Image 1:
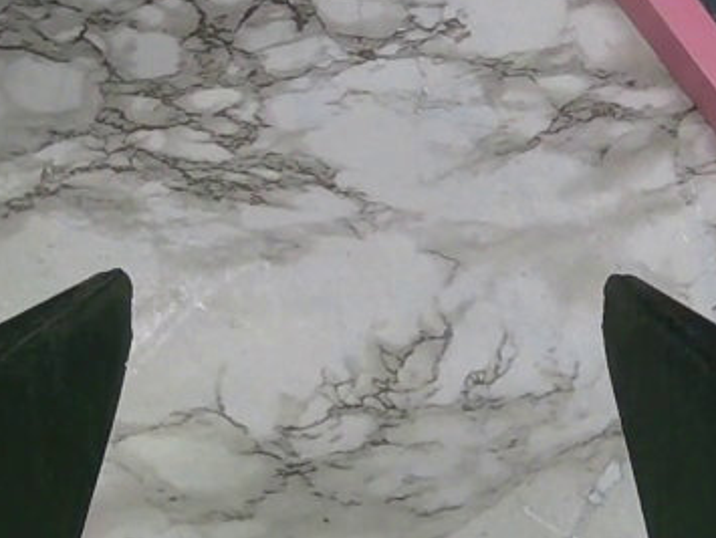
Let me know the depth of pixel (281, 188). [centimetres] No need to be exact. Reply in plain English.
The camera sees pixel (281, 188) at a depth of 33 cm.
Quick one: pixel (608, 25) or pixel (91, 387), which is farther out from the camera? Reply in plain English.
Out of pixel (91, 387) and pixel (608, 25), the one further from the camera is pixel (608, 25).
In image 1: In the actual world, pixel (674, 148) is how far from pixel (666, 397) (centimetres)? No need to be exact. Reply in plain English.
The estimated distance from pixel (666, 397) to pixel (674, 148) is 26 cm.
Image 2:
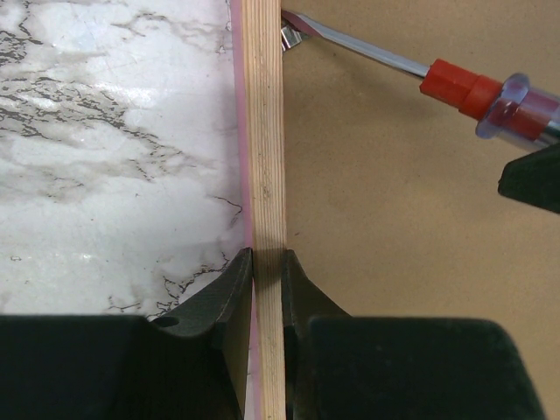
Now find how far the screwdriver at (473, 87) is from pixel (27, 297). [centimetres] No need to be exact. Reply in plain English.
Going straight from pixel (27, 297) to the screwdriver at (473, 87) covers 18 cm.
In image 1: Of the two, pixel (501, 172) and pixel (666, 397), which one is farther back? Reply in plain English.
Given pixel (501, 172) and pixel (666, 397), the farther one from the lens is pixel (501, 172).
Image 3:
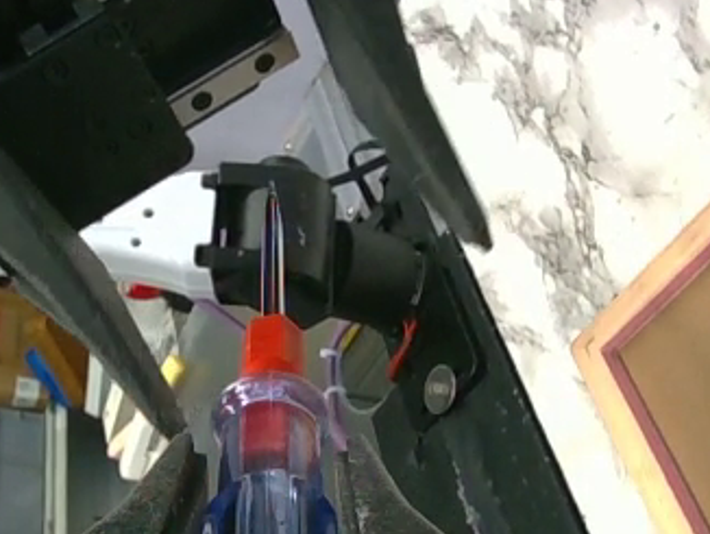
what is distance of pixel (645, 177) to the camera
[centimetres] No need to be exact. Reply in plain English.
The z-distance from the camera to pixel (645, 177) is 42 cm.
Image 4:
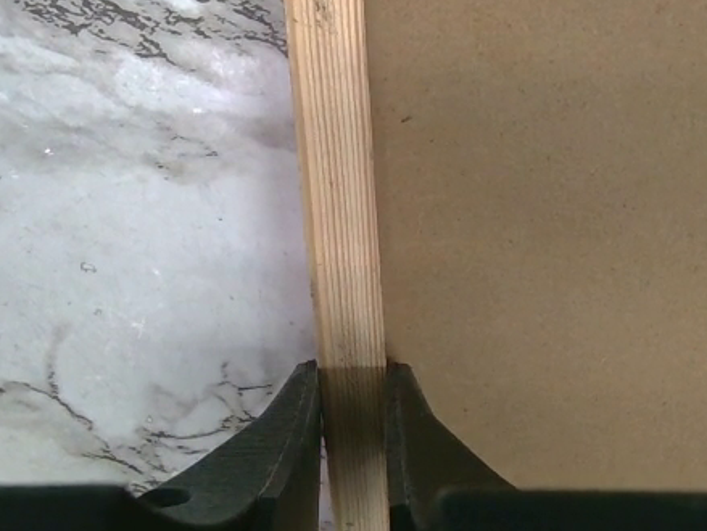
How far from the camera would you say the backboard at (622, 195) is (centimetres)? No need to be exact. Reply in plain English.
The backboard at (622, 195) is at a depth of 16 cm.
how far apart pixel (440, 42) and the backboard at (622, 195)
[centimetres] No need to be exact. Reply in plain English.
The vector from pixel (440, 42) to the backboard at (622, 195) has a length of 6 cm.
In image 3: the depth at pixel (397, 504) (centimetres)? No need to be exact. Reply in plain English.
Pixel (397, 504) sits 10 cm from the camera.
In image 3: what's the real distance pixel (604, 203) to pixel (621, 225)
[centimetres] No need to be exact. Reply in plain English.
The distance separating pixel (604, 203) and pixel (621, 225) is roughly 2 cm.
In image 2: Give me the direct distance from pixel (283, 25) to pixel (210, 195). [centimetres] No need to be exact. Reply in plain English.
From pixel (283, 25) to pixel (210, 195) it is 8 cm.
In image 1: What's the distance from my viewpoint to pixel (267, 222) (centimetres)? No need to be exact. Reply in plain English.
In camera coordinates, pixel (267, 222) has a depth of 33 cm.
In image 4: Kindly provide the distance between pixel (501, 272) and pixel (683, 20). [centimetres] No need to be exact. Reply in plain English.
The real-world distance between pixel (501, 272) and pixel (683, 20) is approximately 7 cm.
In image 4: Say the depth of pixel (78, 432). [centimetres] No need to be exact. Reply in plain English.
The distance between the lens and pixel (78, 432) is 16 cm.
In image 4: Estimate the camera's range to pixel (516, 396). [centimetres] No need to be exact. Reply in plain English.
Pixel (516, 396) lies at roughly 17 cm from the camera.
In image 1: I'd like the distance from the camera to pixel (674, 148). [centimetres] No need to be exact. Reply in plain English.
The image puts pixel (674, 148) at a depth of 34 cm.
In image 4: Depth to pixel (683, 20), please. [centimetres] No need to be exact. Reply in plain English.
Measured from the camera, pixel (683, 20) is 15 cm away.
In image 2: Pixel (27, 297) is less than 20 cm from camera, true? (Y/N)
Y
